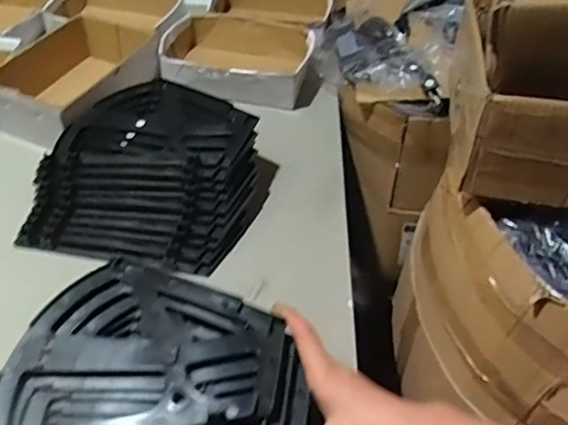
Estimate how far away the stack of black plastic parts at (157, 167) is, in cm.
75.8
